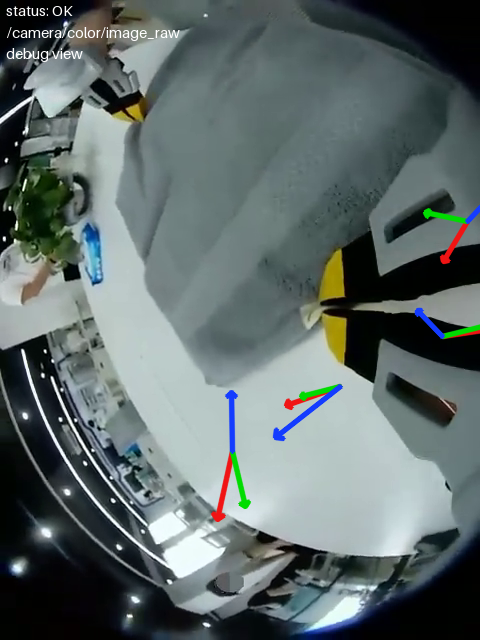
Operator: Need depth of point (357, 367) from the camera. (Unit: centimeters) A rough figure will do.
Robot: roughly 7 cm
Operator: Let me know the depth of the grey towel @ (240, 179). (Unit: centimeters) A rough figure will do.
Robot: roughly 13 cm
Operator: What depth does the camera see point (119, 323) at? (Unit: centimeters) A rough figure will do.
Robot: roughly 51 cm
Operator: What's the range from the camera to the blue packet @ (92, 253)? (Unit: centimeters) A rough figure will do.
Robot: roughly 48 cm
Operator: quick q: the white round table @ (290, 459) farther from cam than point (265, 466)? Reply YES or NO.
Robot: NO
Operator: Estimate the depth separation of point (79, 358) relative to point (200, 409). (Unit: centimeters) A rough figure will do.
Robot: roughly 243 cm
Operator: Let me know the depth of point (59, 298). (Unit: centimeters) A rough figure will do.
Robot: roughly 230 cm
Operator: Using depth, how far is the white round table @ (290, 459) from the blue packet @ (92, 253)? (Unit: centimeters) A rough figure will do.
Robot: roughly 63 cm
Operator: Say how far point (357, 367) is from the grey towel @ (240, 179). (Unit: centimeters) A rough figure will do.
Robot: roughly 14 cm
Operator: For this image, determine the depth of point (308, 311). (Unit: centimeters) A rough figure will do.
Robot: roughly 13 cm
